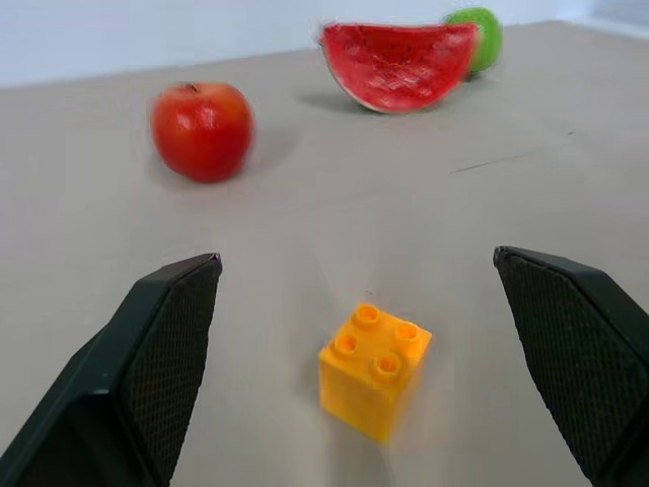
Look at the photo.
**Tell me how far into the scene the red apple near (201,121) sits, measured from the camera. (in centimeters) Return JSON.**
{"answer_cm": 25.7}

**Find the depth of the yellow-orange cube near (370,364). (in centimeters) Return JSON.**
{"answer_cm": 13.5}

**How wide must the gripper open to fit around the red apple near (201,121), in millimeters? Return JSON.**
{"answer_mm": 68}

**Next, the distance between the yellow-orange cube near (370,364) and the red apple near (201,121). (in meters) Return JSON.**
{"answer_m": 0.195}

